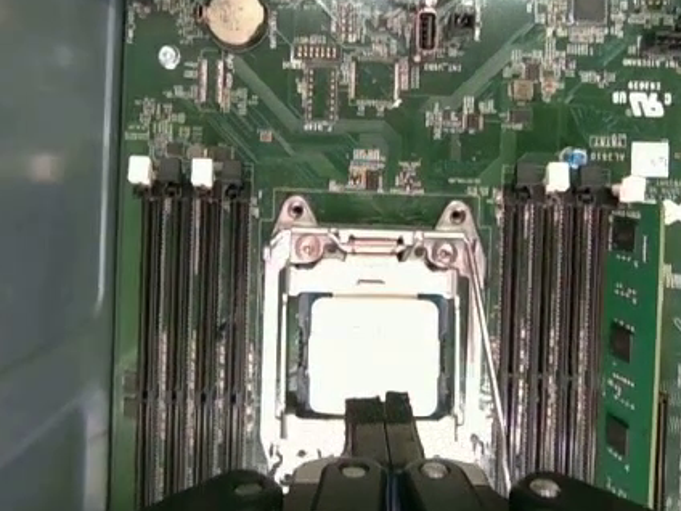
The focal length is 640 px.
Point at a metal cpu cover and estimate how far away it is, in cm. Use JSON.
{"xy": [370, 307], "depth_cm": 21.3}
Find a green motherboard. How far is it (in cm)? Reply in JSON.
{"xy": [428, 167], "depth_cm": 22.1}
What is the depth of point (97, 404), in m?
0.217
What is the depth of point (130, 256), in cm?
22.3
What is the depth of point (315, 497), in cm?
9.9
